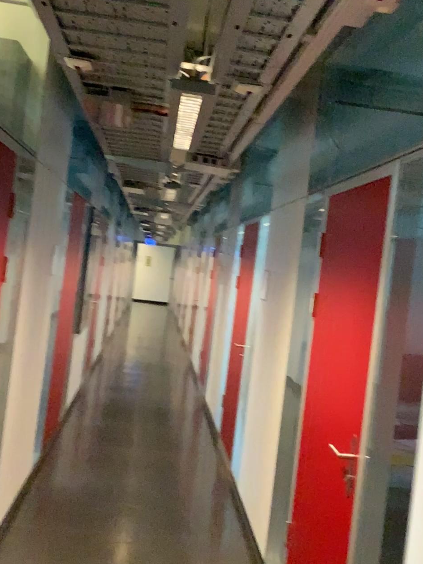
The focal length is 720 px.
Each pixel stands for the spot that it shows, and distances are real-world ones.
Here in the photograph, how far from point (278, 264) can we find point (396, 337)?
1944 mm

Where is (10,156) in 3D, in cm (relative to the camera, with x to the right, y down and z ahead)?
(-82, -51, 294)

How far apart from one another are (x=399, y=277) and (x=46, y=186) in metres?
2.55

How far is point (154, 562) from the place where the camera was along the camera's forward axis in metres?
3.98

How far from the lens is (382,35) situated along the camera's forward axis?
4024mm

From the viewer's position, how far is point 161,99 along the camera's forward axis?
2.92 m

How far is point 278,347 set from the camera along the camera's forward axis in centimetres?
416

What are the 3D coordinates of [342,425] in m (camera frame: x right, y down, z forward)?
(0.50, 0.55, 2.73)

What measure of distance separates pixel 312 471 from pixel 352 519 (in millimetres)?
456

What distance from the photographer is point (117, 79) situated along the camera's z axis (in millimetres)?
2620

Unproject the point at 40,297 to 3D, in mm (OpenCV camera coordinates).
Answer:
(-1116, 100, 4705)

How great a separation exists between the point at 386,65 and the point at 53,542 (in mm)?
3331

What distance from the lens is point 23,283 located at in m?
4.31

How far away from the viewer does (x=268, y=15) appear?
1.78 m

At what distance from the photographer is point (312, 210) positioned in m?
3.97

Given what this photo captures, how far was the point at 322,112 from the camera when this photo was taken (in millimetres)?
4220
